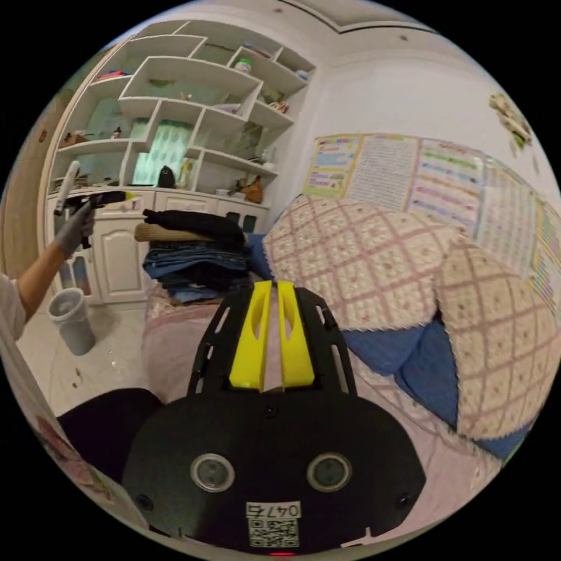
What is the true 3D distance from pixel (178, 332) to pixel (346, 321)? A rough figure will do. 76 cm
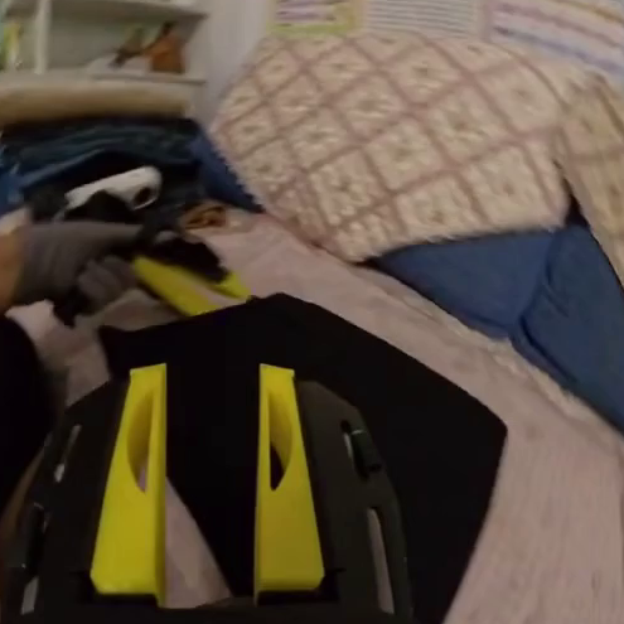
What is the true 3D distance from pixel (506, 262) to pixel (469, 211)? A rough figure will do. 15 cm
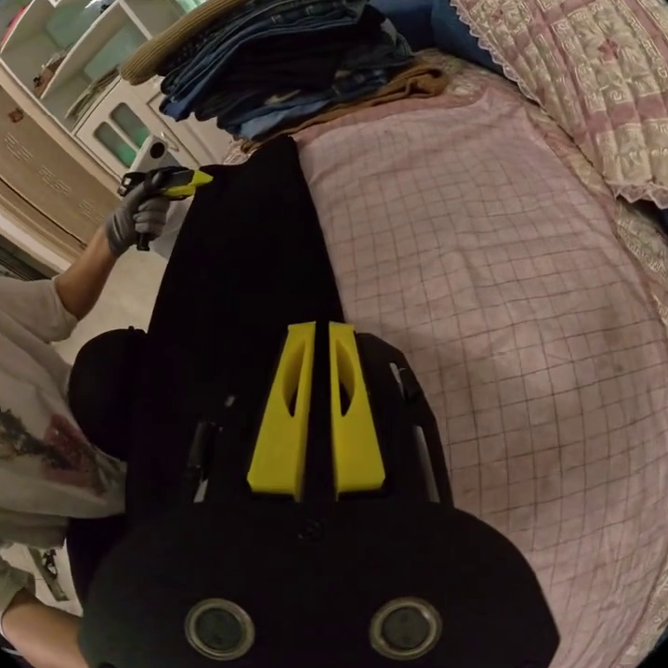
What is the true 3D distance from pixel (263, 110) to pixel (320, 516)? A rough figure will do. 73 cm
